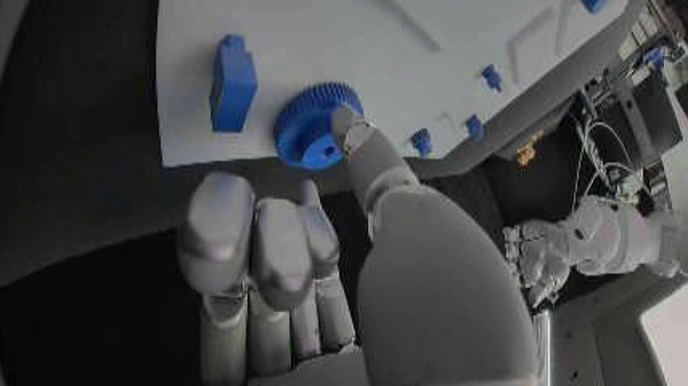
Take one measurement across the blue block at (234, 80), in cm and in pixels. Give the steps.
Actual size ≈ 3.1 cm
Opposite edges: (228, 131), (240, 37)
Apparent size = √((240 - 228)² + (131 - 37)²) = 95 px
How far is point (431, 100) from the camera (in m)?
0.180
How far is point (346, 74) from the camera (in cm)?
11.5
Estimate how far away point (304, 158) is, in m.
0.126
